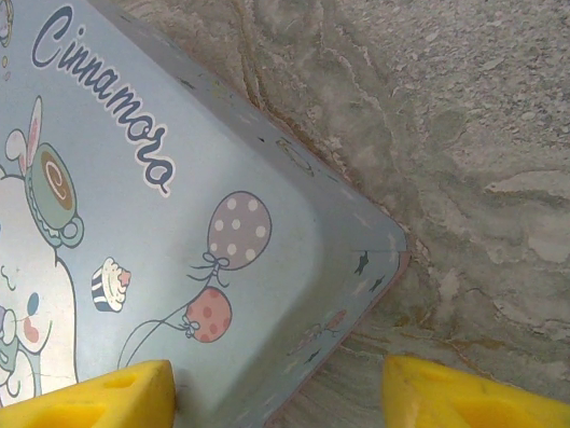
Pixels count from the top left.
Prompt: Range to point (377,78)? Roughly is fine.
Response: 153 mm.

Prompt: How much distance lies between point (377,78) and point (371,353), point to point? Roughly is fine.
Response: 98 mm.

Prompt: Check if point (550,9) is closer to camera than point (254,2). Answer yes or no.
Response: Yes.

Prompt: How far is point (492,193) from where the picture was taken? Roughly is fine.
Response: 132 mm.

